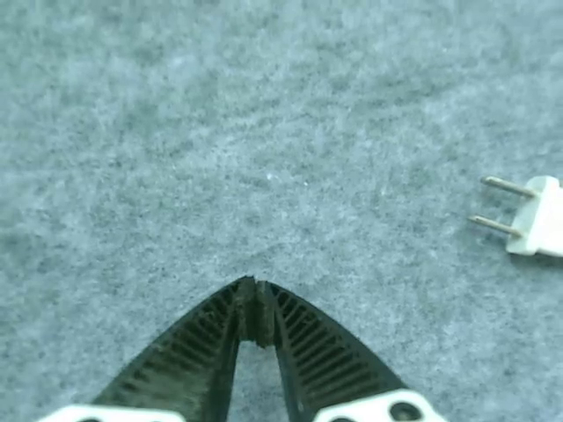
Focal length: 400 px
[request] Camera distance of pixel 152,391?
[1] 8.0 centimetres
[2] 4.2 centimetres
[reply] 1
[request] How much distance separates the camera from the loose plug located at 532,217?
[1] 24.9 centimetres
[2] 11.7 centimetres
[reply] 2
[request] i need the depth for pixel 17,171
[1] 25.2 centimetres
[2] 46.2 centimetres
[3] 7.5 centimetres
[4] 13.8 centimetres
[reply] 4
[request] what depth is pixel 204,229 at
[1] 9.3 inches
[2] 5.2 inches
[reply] 2
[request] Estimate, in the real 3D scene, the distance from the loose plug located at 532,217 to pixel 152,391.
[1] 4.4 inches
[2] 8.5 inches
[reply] 1
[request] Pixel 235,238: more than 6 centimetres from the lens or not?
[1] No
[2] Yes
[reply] 2
